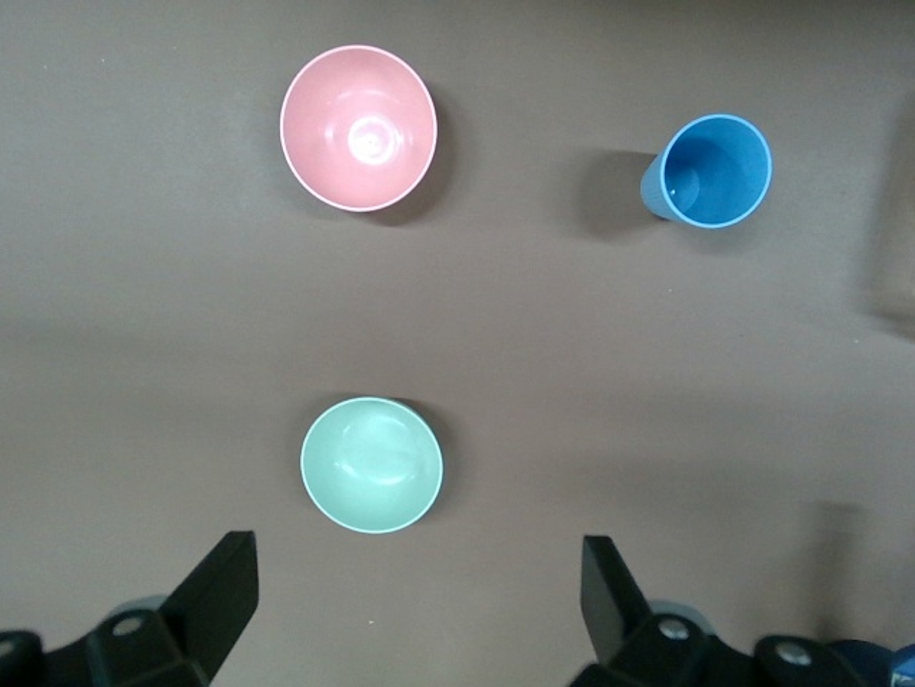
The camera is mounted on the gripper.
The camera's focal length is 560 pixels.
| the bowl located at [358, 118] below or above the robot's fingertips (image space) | above |
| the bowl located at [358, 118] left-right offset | 8.1 cm left |
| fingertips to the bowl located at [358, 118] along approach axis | 37.7 cm |
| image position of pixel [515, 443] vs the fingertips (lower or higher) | higher |
